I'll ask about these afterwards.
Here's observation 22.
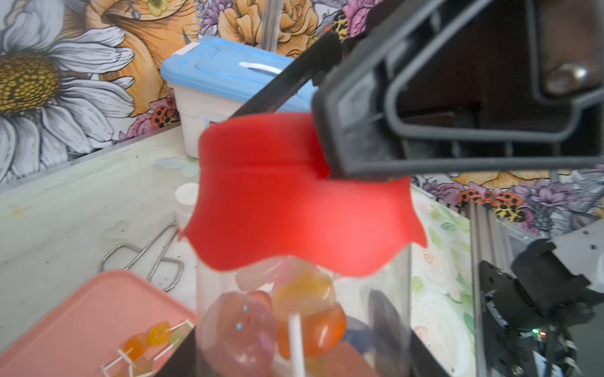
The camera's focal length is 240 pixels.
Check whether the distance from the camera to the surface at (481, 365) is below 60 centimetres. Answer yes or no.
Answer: Yes
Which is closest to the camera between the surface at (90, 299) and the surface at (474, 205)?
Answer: surface at (90, 299)
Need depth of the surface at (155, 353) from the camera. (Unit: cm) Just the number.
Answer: 27.5
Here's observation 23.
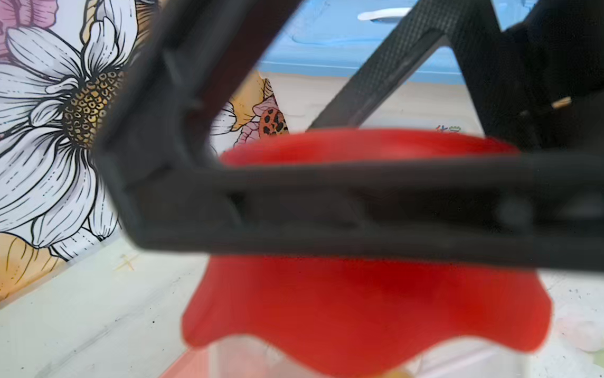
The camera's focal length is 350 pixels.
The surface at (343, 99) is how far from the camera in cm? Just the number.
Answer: 11.7
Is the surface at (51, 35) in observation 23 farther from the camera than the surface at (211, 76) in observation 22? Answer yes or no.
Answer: Yes
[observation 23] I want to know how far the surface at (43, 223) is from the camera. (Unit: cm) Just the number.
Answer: 51.6
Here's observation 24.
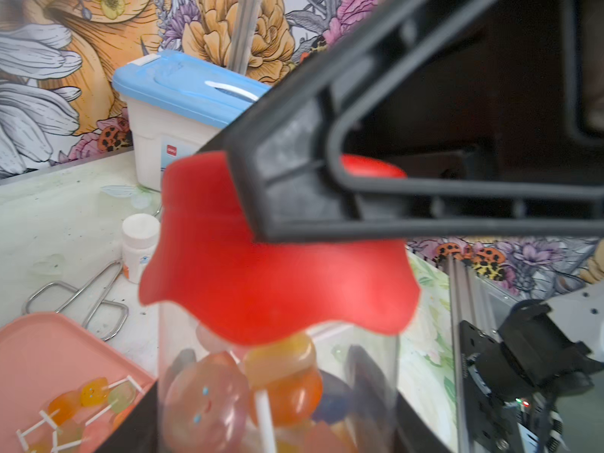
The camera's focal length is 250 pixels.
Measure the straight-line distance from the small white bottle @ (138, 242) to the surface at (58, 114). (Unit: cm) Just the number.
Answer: 32.3
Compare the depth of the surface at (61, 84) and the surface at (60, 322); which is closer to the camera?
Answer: surface at (60, 322)
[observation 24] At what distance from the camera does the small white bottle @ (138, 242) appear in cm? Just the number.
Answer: 27.7
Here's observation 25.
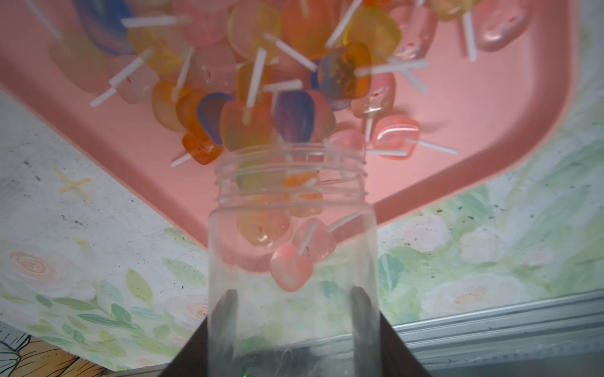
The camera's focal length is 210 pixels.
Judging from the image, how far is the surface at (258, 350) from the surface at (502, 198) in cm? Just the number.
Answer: 17.6
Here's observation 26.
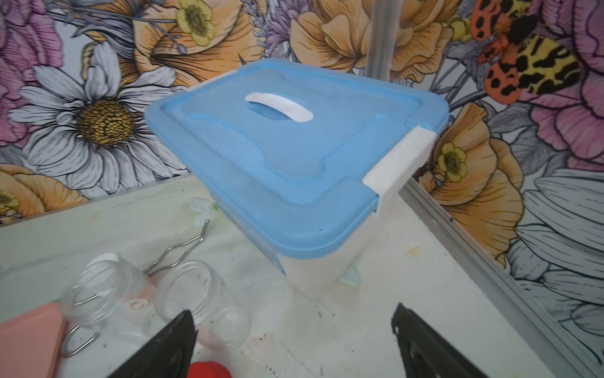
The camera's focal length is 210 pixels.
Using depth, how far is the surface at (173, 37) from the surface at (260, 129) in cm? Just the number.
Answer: 29.4
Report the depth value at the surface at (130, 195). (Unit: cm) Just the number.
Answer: 47.1
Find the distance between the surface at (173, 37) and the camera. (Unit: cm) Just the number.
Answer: 36.8
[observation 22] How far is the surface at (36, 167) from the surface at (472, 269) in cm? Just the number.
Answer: 83.6
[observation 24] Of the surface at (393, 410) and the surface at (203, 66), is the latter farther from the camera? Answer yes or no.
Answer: Yes
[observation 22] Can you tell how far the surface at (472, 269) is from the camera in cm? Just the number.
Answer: 48.4
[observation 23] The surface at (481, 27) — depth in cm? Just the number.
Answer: 10.2
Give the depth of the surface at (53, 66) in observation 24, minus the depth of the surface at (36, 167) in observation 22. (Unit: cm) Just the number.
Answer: -6.6
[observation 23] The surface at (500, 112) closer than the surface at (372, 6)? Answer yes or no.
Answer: Yes
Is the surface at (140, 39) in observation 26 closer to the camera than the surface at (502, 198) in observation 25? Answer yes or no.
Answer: No
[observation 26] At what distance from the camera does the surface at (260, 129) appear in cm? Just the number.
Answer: 22.8
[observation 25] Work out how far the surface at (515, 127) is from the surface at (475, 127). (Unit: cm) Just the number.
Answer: 2.0
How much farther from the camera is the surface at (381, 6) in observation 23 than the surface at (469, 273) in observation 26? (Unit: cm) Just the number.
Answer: 17.8
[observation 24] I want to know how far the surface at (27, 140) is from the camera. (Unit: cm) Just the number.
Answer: 36.6
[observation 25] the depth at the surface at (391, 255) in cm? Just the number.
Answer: 17.9
